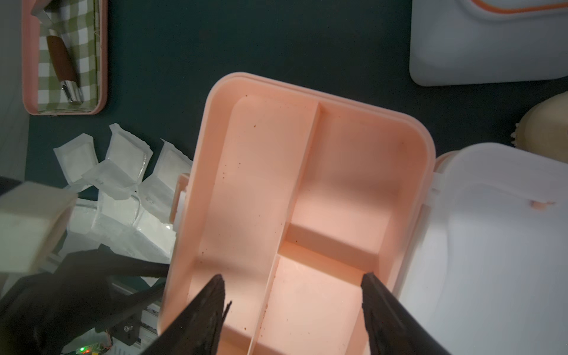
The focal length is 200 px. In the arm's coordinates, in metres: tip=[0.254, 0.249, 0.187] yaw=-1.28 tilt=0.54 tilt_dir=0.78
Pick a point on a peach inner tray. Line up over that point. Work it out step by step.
Peach inner tray: at (310, 178)
Where the gripper would land: (313, 241)
Gap right in the image ≈ -0.002 m
Gap up in the image ≈ 0.050 m
Image right, in the arm's axes = (cos(yaw), sin(yaw)) = (cos(-1.28), sin(-1.28)) = (0.287, -0.958)
Image up, in the arm's axes = (-sin(yaw), cos(yaw)) = (0.958, 0.287)
Move = gap right × image right + gap up × image up = -0.002 × (0.287, -0.958) + 0.050 × (0.958, 0.287) = (0.047, 0.016) m
Target = tip + move = (0.254, 0.249) + (0.047, 0.016) = (0.301, 0.265) m
Length of the move = √(0.047² + 0.016²) = 0.050 m
Lined up to begin with (within 0.02 m)? 0.050 ≥ 0.02, so no
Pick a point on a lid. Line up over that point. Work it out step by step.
Lid: at (484, 289)
Where the gripper would land: (313, 241)
Gap right in the image ≈ 0.120 m
Gap up in the image ≈ -0.023 m
Image right, in the arm's axes = (cos(yaw), sin(yaw)) = (cos(-1.28), sin(-1.28)) = (0.287, -0.958)
Image up, in the arm's axes = (-sin(yaw), cos(yaw)) = (0.958, 0.287)
Move = gap right × image right + gap up × image up = 0.120 × (0.287, -0.958) + (-0.023) × (0.958, 0.287) = (0.012, -0.122) m
Target = tip + move = (0.254, 0.249) + (0.012, -0.122) = (0.266, 0.127) m
Length of the move = √(0.012² + (-0.122)²) = 0.123 m
Lined up to begin with (within 0.02 m)? 0.123 ≥ 0.02, so no
